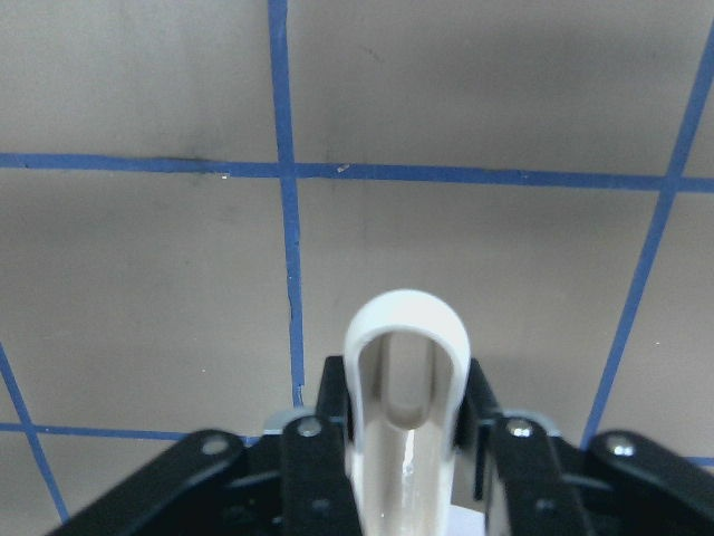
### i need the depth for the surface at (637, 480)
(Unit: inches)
3.7 in

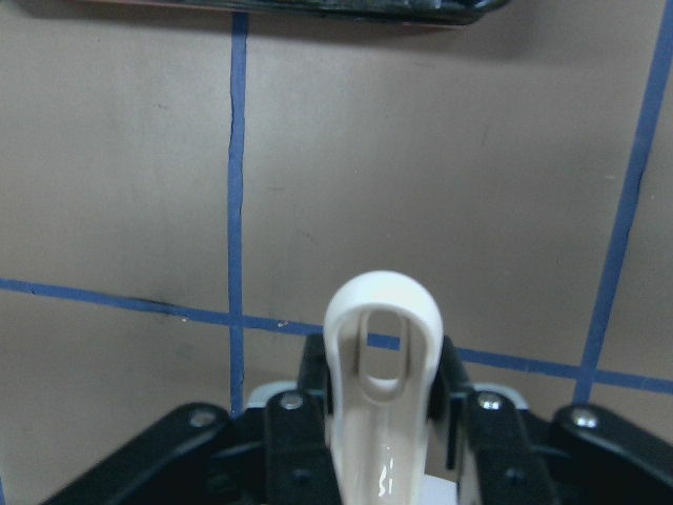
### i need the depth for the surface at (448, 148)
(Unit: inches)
11.4 in

